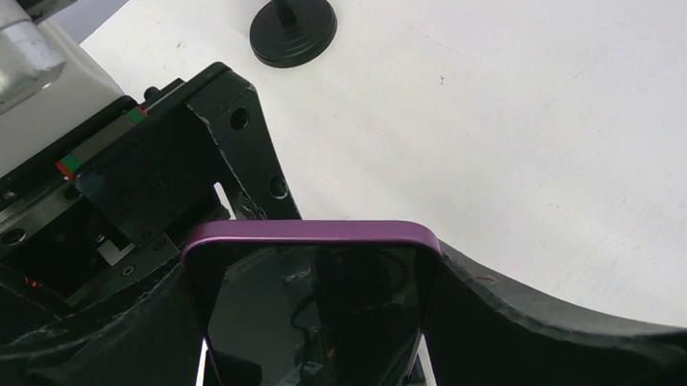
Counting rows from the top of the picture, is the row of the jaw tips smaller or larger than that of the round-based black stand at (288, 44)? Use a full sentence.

The row number is larger for the jaw tips.

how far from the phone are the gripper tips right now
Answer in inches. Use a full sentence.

The phone sits 1.3 inches from the gripper's fingertips.

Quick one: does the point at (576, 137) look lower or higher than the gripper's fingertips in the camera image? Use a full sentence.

In the camera image, the point at (576, 137) appears higher than the gripper's fingertips.

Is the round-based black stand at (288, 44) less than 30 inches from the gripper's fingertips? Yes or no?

yes

